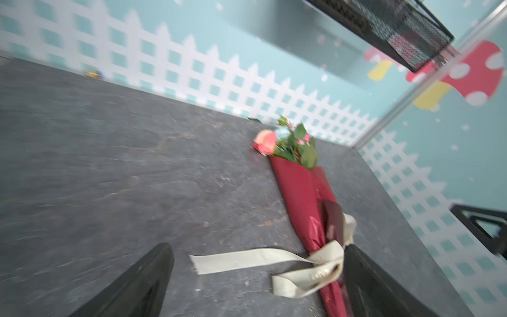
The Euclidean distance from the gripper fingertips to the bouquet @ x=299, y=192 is 32.8 centimeters.
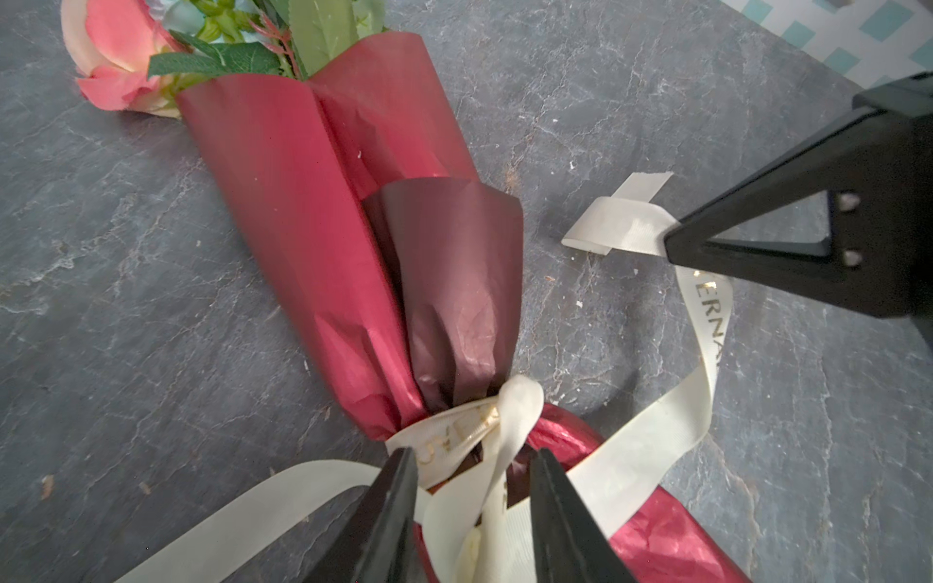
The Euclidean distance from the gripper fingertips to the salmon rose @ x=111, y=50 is 29.3 centimeters.
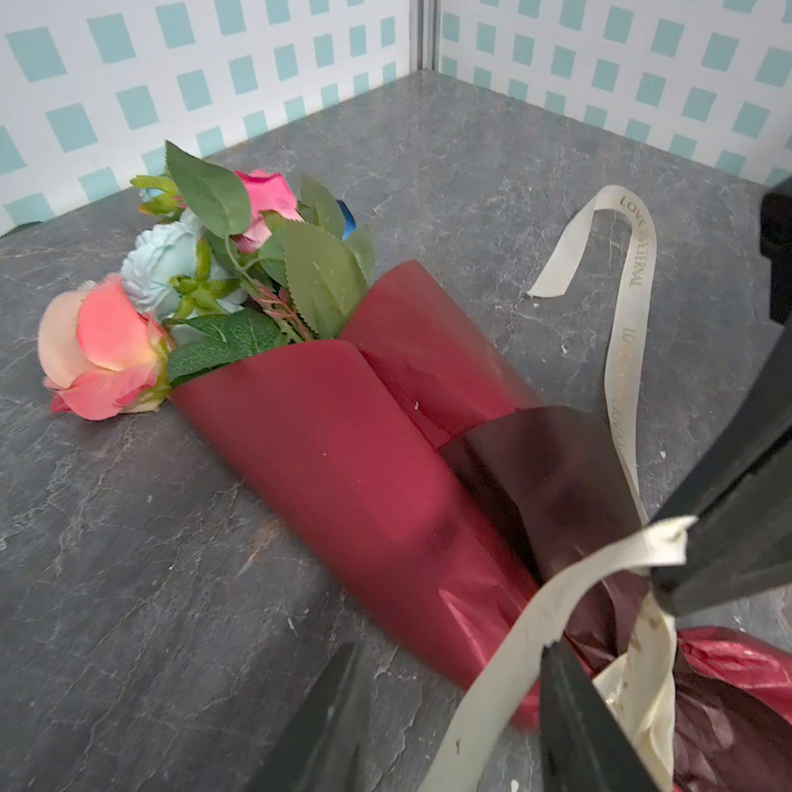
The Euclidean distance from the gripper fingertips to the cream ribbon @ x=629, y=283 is 36.3 centimeters.
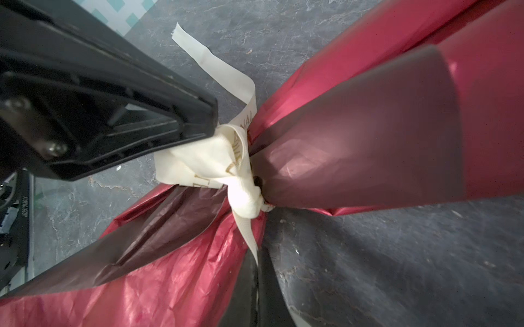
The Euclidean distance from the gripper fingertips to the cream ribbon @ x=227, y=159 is 5.2 centimeters.
